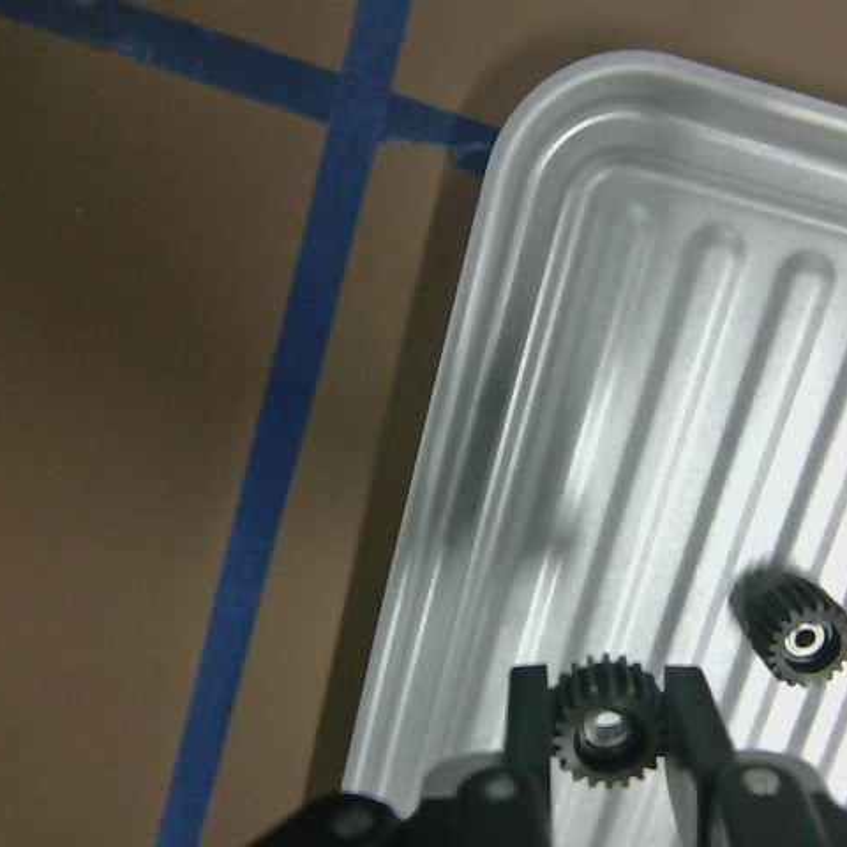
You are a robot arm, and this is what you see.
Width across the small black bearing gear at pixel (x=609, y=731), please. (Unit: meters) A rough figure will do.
0.02 meters

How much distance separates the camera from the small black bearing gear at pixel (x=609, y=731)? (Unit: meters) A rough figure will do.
0.15 meters

